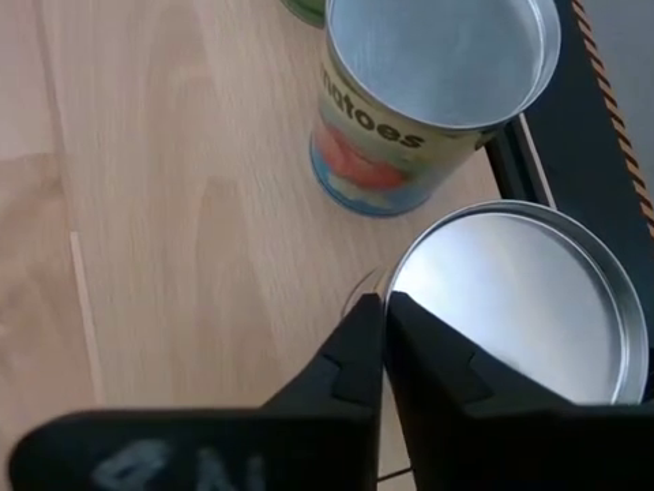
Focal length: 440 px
> Is it the case that the surface at (316, 146) is closer to the camera than the cans near (433, 94)? Return a boolean.
False
> Now determine: the surface at (465, 205) or the surface at (468, 358), which is farther from the camera?
surface at (465, 205)
> Distance of the surface at (141, 112) from the lens in inches? Leave out the unit.
8
> Estimate the distance between the camera and the surface at (61, 184). Use inches. Leave out the unit.
10
